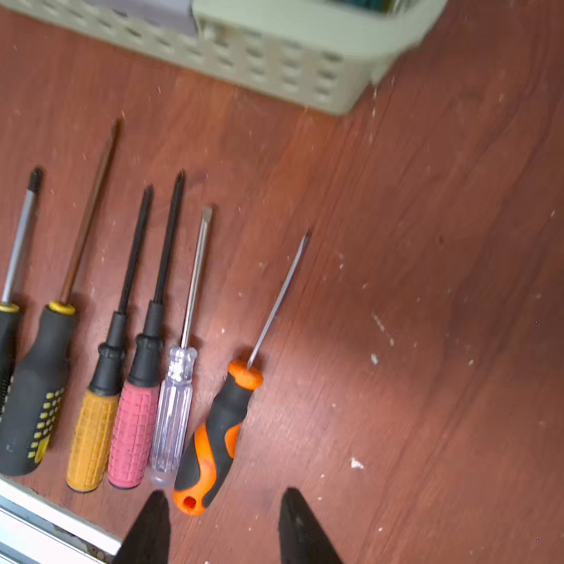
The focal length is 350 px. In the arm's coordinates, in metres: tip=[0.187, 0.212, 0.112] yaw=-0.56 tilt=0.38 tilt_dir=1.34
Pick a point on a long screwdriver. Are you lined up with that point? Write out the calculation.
Long screwdriver: pixel (208, 459)
Where the gripper would land: (258, 389)
Error right in the picture: about -0.025 m
Error up in the picture: about -0.028 m
Picture right, in the arm's axes = (cos(yaw), sin(yaw)) = (cos(-0.56), sin(-0.56)) = (0.847, -0.531)
Picture up, in the arm's axes = (-sin(yaw), cos(yaw)) = (0.531, 0.847)
Move = error right * picture right + error up * picture up = -0.025 * (0.847, -0.531) + (-0.028) * (0.531, 0.847) = (-0.036, -0.010) m
Target = tip + move = (0.187, 0.212) + (-0.036, -0.010) = (0.151, 0.202) m
Distance to move = sqrt((-0.036)^2 + (-0.010)^2) = 0.037 m
Lined up (within 0.02 m)? 0.037 >= 0.02, so no
